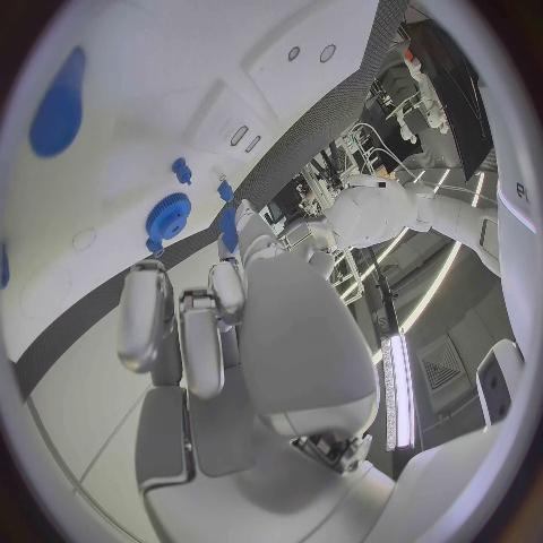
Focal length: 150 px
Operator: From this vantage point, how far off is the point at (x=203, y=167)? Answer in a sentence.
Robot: In camera coordinates, the point at (x=203, y=167) has a depth of 15.5cm.
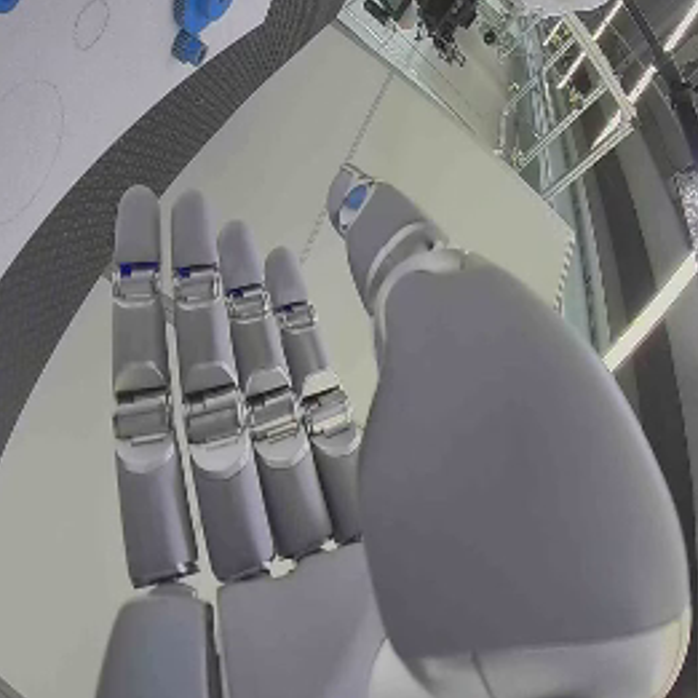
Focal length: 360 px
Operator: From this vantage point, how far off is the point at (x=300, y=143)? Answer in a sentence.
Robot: In camera coordinates, the point at (x=300, y=143) has a depth of 108.7cm.
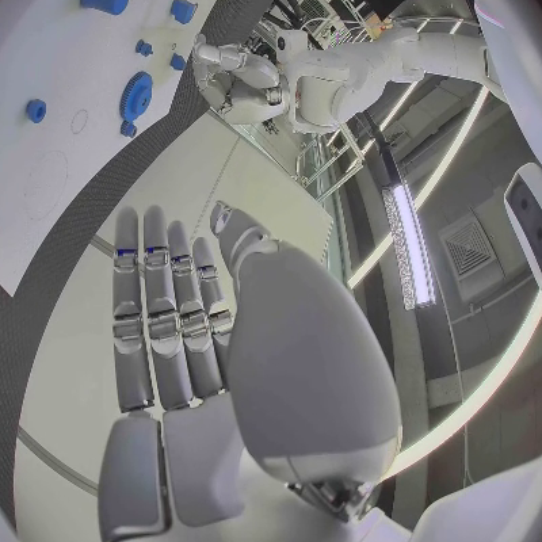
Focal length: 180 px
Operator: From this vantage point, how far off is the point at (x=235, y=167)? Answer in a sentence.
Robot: In camera coordinates, the point at (x=235, y=167) has a depth of 113.4cm.
